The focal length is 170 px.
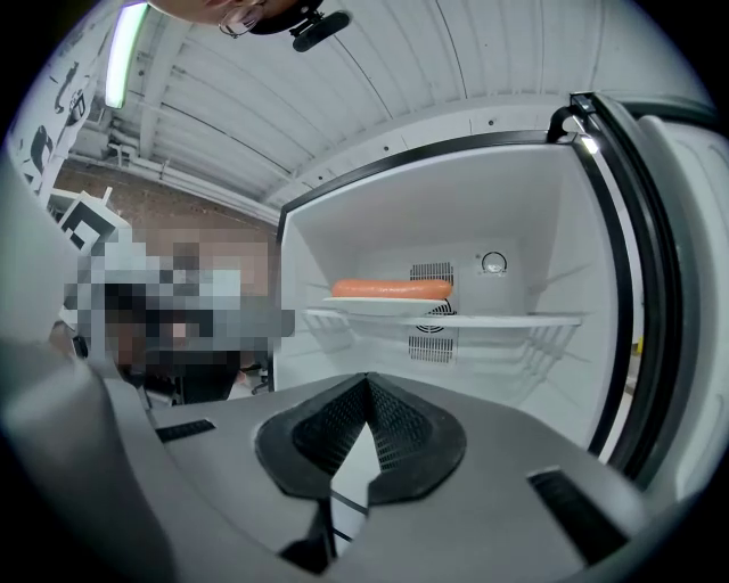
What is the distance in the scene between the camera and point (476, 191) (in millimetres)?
162

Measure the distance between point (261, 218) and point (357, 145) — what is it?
197.5cm

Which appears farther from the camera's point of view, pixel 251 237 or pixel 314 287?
pixel 251 237

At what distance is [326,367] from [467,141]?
38.1 centimetres

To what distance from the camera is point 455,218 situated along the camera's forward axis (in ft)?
0.720

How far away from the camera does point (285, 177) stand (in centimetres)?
183.1

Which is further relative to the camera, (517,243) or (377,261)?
(377,261)

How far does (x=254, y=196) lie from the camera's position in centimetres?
238.8

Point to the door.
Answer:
(680, 251)

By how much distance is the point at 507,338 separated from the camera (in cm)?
23.7

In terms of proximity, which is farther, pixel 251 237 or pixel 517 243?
pixel 251 237

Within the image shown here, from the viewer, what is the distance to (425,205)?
0.203 metres

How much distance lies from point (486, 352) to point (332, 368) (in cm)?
28.7

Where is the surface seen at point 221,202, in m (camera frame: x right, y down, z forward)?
(-2.064, -1.245, 1.834)

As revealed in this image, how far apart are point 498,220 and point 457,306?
0.160m

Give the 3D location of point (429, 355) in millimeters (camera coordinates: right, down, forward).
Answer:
(120, 126, 306)

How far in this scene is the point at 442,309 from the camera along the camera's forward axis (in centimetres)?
30.1

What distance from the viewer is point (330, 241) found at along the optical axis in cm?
31.2
